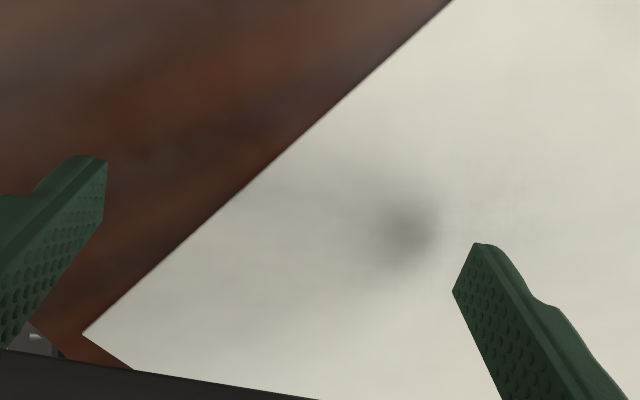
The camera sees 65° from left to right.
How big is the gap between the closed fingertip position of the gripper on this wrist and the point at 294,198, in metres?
0.022

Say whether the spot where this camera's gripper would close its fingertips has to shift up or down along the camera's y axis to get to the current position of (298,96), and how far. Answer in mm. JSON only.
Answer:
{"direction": "up", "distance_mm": 42}

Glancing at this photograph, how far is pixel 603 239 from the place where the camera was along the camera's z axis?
184 millimetres

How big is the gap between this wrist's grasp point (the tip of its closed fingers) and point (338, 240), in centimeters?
3.2

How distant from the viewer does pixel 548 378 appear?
4.28 inches

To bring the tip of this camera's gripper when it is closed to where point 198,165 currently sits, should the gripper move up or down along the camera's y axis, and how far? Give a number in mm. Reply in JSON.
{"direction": "up", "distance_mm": 21}

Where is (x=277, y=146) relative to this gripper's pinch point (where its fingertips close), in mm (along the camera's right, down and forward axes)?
(-6, -27, 13)

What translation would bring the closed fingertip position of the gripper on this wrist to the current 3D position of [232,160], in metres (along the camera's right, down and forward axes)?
(-0.021, -0.023, 0.015)

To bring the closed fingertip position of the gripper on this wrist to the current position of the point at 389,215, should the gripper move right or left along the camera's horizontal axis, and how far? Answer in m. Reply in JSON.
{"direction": "right", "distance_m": 0.033}

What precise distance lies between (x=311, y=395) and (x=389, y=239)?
0.081 metres

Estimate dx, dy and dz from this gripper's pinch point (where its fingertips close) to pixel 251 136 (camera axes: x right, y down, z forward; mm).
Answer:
(-14, -30, 11)

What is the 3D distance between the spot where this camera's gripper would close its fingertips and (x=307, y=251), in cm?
3.1

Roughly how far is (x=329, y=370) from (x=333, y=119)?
0.107 m

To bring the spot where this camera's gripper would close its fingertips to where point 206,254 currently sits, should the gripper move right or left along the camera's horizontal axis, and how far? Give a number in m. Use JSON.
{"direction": "left", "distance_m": 0.033}

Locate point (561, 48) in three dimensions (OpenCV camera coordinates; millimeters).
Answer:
(74, -47, 154)

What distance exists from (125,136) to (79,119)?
0.048 ft

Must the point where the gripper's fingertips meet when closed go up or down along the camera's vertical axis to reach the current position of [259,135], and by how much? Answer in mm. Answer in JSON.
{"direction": "up", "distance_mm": 31}

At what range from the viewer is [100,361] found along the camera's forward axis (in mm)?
202

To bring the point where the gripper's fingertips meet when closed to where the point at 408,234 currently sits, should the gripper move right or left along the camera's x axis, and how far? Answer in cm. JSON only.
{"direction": "right", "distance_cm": 4.0}

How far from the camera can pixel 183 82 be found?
0.155 m
